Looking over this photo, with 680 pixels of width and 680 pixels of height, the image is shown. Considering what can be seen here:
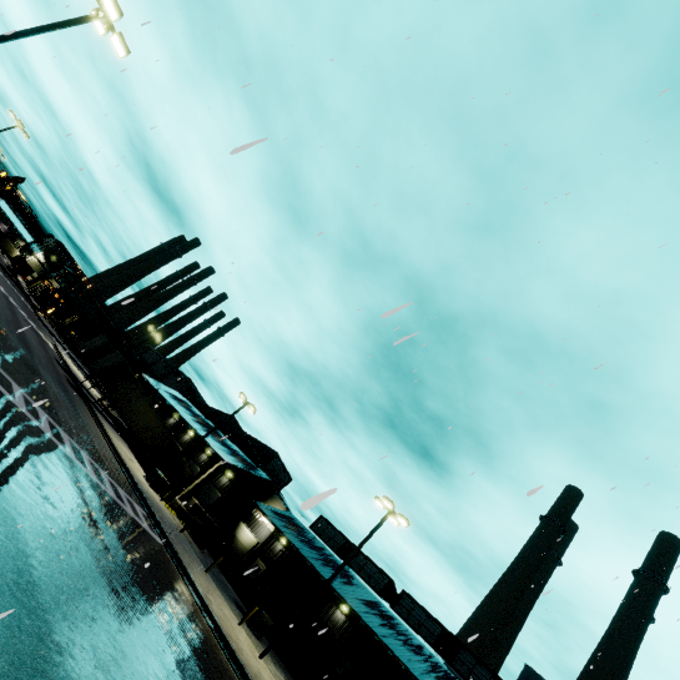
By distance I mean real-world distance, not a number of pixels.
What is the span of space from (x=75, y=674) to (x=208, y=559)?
2832cm

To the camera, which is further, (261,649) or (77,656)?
(261,649)

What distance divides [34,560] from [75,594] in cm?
114

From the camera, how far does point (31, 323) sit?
133 ft

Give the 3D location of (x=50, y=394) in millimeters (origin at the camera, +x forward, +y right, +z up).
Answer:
(20828, -15679, -3003)

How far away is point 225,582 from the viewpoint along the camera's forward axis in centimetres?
2940

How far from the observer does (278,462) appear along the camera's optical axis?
4284 centimetres

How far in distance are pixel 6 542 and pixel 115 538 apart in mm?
6847

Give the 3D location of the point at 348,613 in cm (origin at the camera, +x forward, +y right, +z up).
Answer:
(3268, 58, -2315)

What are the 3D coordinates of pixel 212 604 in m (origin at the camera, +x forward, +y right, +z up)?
(17.67, -5.96, -12.25)

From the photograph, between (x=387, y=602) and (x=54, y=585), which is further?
(x=387, y=602)

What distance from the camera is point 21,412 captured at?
13432mm

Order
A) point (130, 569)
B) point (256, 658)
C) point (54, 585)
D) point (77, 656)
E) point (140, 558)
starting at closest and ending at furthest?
point (77, 656) < point (54, 585) < point (130, 569) < point (140, 558) < point (256, 658)

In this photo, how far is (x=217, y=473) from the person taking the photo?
135 feet

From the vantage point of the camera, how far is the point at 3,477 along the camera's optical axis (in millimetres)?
8411

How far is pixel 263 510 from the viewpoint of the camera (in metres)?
36.2

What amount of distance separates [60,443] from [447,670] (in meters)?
29.7

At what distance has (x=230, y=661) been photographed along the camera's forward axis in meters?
14.1

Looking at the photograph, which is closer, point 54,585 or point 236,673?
point 54,585

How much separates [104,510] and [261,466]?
2758 cm

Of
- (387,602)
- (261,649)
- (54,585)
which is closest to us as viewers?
(54,585)

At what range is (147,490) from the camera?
25.7 meters

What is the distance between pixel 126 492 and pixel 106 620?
14.2 metres
